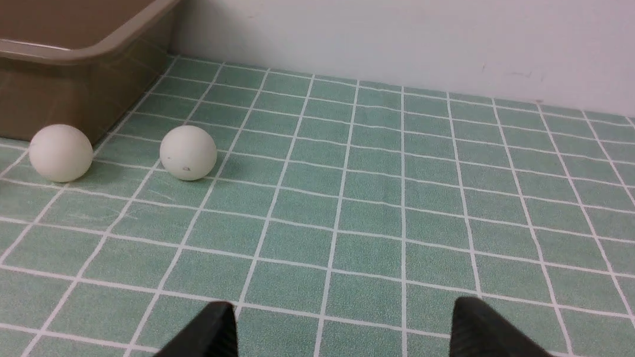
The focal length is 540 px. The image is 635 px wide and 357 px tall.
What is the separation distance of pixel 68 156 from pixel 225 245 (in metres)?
0.125

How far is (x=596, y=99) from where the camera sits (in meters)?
0.575

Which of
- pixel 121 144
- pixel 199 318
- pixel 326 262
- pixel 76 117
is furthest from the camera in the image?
pixel 121 144

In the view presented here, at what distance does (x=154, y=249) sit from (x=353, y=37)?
327 millimetres

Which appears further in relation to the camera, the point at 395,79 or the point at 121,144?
the point at 395,79

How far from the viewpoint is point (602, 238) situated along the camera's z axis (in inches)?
15.60

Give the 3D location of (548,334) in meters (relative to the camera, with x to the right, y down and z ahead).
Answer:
(0.137, 0.092, 0.314)

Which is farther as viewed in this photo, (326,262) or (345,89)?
(345,89)

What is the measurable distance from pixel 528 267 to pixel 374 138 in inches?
7.23

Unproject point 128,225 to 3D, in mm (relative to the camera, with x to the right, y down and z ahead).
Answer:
(-124, 31, 356)

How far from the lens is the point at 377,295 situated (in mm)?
325

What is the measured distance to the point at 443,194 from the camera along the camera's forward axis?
42.3 cm

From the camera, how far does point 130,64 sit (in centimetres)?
44.2

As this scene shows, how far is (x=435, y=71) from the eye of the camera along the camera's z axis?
0.576m

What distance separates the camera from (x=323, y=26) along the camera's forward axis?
562mm

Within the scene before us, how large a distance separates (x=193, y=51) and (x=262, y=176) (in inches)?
9.43

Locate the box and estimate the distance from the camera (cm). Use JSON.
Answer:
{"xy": [56, 53], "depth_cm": 35.2}

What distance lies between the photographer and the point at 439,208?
407 millimetres
